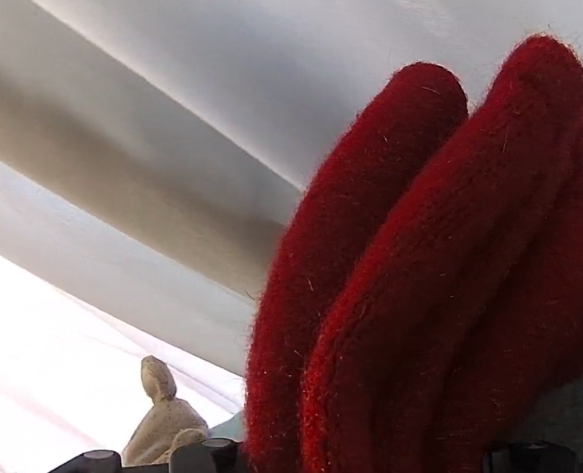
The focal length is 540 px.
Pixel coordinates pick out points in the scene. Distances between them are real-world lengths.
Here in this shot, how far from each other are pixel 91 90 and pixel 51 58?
3.7 cm

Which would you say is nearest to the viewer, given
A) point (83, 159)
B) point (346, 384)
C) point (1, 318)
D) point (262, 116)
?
point (346, 384)

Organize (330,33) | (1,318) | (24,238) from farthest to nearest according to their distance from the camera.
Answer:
(1,318) → (24,238) → (330,33)

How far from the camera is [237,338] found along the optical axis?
623mm

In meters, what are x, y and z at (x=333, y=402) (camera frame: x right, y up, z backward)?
(0.007, -0.030, -0.094)

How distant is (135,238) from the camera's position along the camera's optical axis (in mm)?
482

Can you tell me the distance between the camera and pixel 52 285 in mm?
634

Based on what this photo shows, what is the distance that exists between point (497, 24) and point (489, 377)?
210mm

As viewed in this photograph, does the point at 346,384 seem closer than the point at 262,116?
Yes

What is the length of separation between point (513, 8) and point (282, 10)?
0.119 m

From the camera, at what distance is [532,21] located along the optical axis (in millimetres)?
238

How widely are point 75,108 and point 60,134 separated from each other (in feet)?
0.116

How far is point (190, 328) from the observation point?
63.4 cm

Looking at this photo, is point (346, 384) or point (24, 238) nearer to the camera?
point (346, 384)

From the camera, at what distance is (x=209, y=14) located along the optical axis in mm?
282

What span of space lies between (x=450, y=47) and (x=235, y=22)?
117 millimetres

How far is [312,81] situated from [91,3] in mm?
143

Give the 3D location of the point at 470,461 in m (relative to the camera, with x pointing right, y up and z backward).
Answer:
(0.035, -0.045, -0.097)

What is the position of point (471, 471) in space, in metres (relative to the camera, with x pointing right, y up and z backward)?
(0.035, -0.047, -0.096)

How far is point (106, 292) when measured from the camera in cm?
61.0

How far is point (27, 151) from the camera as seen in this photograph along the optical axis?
1.300 feet

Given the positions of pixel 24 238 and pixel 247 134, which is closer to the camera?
pixel 247 134

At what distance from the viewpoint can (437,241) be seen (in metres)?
0.093
